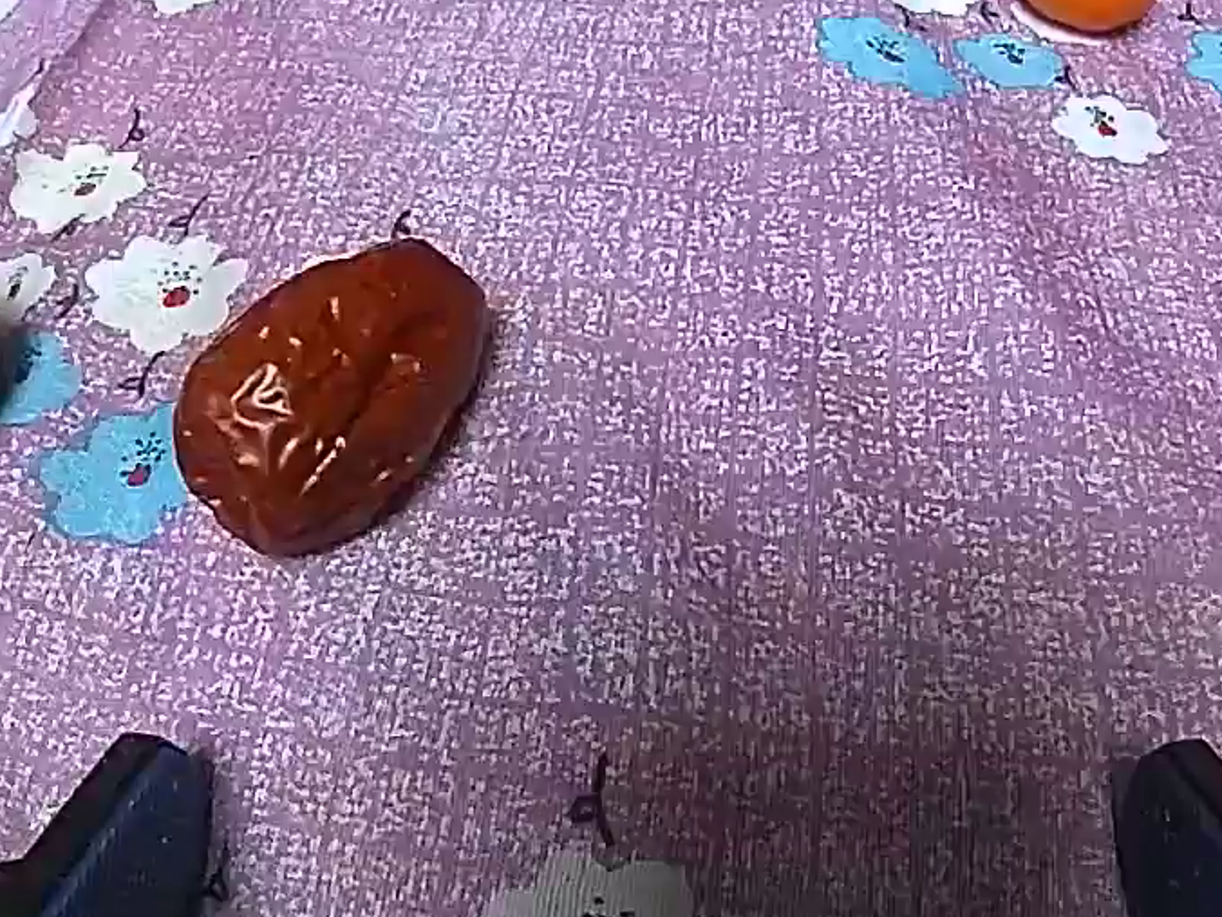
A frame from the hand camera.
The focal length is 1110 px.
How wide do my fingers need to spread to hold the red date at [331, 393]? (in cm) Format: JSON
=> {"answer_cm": 2.9}
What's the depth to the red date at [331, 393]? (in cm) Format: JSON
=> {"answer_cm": 12.0}
